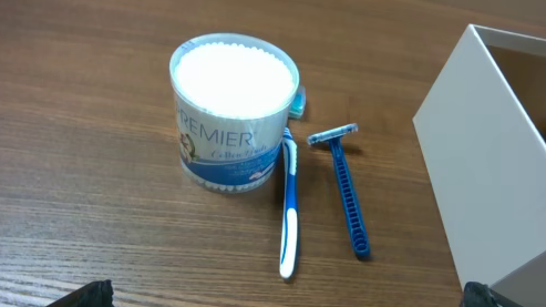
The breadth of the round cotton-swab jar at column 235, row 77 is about 6.6 cm.
